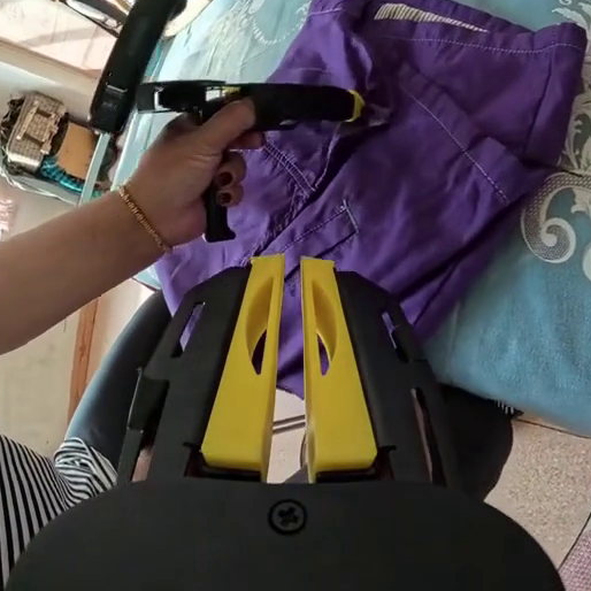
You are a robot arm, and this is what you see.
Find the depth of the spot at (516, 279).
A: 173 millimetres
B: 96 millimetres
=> A: 173 millimetres
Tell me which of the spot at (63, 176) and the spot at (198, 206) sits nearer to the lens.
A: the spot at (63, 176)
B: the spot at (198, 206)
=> B: the spot at (198, 206)
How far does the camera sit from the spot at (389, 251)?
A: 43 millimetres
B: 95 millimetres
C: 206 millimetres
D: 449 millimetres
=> C: 206 millimetres
